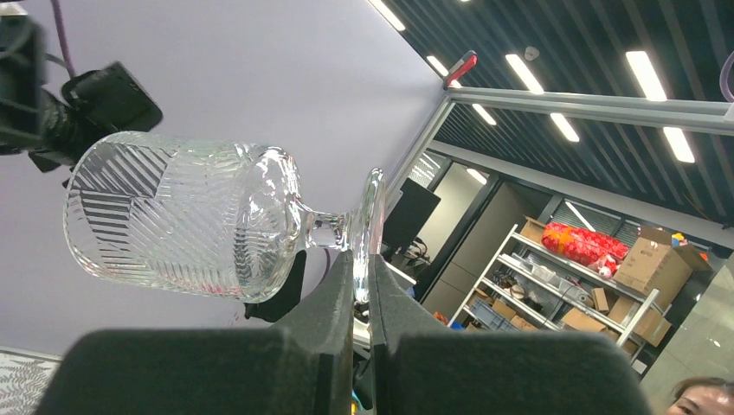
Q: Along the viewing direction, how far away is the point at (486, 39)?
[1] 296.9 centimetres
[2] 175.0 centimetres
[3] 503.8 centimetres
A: [1] 296.9 centimetres
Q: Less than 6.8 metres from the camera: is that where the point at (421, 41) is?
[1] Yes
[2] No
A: [1] Yes
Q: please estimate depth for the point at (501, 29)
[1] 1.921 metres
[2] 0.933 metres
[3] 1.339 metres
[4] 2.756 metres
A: [4] 2.756 metres
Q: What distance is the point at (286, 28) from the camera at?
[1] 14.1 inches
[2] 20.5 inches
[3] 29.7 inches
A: [3] 29.7 inches
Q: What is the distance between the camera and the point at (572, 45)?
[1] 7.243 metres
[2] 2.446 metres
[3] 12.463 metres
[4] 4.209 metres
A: [2] 2.446 metres
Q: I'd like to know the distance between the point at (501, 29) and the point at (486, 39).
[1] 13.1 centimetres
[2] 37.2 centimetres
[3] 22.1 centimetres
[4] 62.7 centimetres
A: [3] 22.1 centimetres
